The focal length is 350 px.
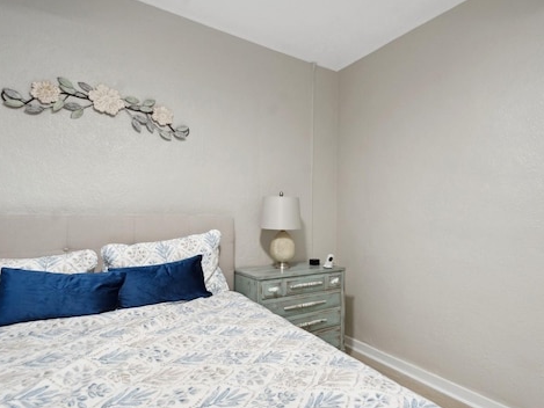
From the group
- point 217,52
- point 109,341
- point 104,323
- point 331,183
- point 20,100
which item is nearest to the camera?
point 109,341

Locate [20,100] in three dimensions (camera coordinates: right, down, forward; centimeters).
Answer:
(-137, -57, 206)

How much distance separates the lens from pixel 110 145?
7.63 ft

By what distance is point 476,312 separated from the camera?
2076 millimetres

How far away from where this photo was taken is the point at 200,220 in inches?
101

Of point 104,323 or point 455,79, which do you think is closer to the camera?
point 104,323

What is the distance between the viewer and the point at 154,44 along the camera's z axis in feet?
8.19

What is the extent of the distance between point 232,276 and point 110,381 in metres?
1.62

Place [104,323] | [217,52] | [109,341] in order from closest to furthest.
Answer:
[109,341] → [104,323] → [217,52]

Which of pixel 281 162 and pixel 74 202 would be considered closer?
pixel 74 202

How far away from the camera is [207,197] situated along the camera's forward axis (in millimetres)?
2673

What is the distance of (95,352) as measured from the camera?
1237mm

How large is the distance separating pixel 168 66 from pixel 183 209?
1.01 metres

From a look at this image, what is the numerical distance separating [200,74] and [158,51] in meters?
0.31

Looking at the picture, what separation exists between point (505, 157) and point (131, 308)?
222 cm

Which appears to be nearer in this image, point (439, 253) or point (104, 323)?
point (104, 323)

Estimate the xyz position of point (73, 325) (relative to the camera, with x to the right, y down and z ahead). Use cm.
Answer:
(-85, 53, 160)

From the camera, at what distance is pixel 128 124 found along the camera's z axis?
2.39m

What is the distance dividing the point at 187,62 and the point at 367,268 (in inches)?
85.1

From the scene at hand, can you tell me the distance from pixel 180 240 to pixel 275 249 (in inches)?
30.6

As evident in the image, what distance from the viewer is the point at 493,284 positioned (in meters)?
1.98

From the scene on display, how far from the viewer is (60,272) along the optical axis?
5.93 ft

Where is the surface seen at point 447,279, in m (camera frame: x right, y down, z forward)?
(1.19, 0.52, 2.26)
